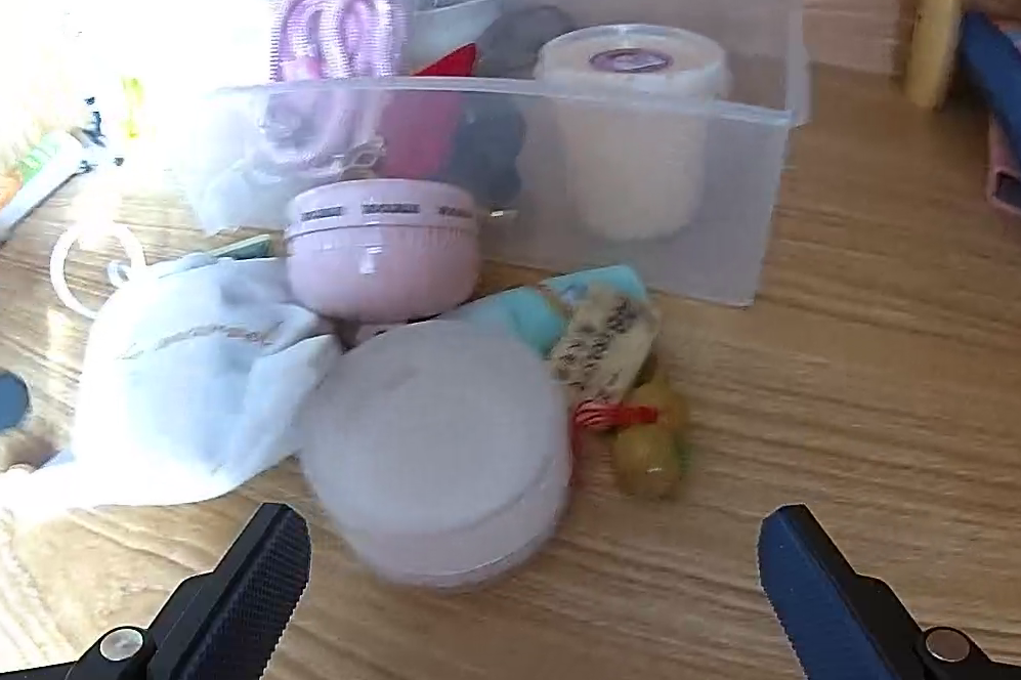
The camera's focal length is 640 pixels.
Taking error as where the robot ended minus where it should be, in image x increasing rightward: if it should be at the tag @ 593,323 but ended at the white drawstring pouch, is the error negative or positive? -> Negative
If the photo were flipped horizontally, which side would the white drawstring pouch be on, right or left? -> Right
